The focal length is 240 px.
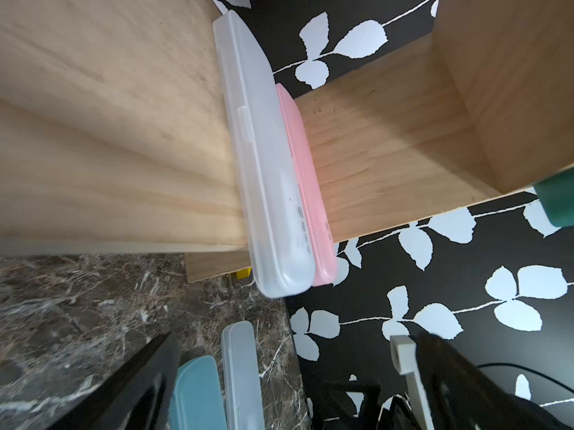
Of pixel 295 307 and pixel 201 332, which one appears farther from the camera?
pixel 295 307

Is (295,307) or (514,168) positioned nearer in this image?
(514,168)

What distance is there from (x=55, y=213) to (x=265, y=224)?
0.100 meters

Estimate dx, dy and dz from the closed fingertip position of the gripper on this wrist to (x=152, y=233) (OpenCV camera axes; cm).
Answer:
(-5.8, -4.1, 0.2)

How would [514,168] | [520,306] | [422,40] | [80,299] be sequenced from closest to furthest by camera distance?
1. [514,168]
2. [80,299]
3. [422,40]
4. [520,306]

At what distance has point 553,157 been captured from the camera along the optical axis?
0.155m

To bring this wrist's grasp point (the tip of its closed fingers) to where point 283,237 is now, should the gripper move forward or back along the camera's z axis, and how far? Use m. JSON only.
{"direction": "forward", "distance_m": 0.072}

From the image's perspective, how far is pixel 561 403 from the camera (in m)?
0.490

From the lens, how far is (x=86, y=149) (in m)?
0.083

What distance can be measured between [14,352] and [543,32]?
16.93 inches

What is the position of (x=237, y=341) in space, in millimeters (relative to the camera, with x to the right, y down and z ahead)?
(-83, 203, 425)

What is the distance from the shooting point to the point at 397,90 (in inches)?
11.27

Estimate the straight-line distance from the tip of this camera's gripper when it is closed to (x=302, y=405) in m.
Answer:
0.625

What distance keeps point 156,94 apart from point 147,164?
0.037 metres

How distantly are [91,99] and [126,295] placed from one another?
10.71 inches

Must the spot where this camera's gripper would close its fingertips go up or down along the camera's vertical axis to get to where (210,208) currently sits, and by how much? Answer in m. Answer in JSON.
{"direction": "up", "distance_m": 0.052}

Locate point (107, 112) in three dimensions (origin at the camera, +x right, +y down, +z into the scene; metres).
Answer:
(-0.066, -0.036, 0.093)

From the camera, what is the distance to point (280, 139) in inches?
8.48

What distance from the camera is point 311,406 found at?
2.291 feet

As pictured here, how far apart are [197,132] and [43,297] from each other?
0.224 metres

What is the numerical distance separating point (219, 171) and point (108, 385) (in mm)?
109

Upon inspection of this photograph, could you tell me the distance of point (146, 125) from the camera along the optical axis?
0.108 m

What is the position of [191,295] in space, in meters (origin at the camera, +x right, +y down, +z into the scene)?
(-0.145, 0.115, 0.385)

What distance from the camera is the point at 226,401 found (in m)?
0.386

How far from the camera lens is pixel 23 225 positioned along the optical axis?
6.5 centimetres

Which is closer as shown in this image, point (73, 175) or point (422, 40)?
point (73, 175)

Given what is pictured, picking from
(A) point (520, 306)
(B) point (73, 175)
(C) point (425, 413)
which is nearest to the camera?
(B) point (73, 175)
